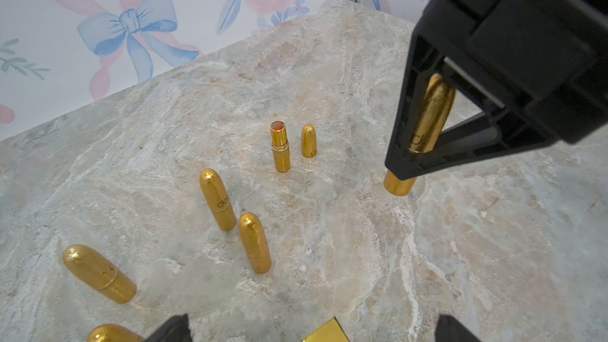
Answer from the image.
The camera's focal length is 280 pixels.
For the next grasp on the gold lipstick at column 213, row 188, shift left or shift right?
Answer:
Left.
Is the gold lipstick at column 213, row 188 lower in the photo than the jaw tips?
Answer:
No.
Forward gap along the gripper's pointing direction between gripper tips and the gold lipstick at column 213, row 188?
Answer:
14.5 cm.
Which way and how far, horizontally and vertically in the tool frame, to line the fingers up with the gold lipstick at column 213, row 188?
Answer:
Left 8.7 cm / down 3.5 cm.
